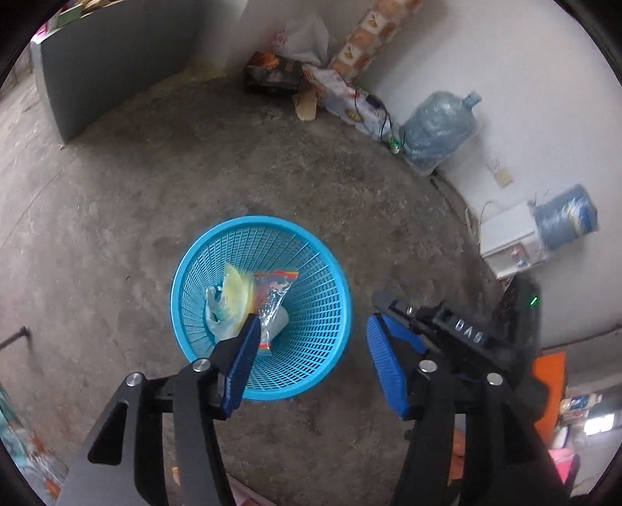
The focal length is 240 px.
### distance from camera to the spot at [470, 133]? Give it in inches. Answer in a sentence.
The spot at [470, 133] lies at roughly 29.5 inches from the camera.

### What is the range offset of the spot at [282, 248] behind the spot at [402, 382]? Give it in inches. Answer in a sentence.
The spot at [282, 248] sits deeper in the scene than the spot at [402, 382], by 12.2 inches.

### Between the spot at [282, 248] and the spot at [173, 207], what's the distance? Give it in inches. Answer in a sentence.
The straight-line distance between the spot at [282, 248] and the spot at [173, 207] is 12.2 inches.

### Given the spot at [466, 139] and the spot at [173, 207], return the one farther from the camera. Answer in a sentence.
Looking at the spot at [466, 139] and the spot at [173, 207], the one further back is the spot at [466, 139].

